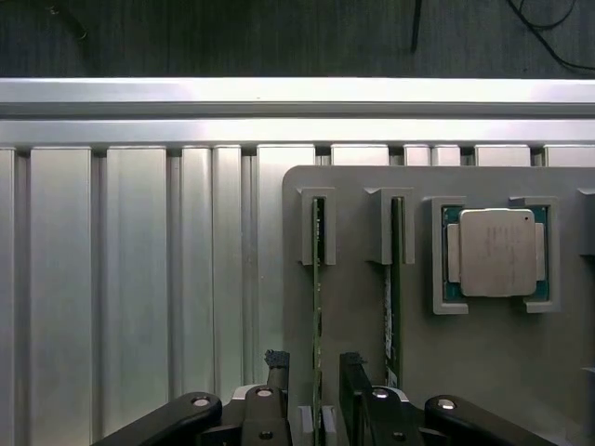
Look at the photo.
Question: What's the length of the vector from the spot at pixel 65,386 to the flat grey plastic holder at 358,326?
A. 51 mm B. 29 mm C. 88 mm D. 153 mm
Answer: D. 153 mm

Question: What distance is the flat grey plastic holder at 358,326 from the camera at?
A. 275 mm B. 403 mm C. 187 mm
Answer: C. 187 mm

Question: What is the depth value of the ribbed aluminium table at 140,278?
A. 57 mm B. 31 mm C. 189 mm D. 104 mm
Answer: C. 189 mm

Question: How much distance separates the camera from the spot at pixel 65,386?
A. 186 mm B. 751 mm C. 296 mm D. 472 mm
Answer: A. 186 mm

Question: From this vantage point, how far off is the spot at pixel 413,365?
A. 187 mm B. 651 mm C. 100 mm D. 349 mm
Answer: A. 187 mm

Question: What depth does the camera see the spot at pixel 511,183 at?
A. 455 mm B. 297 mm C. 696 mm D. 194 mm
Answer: D. 194 mm

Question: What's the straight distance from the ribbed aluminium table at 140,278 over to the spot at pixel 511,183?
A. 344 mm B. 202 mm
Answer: B. 202 mm

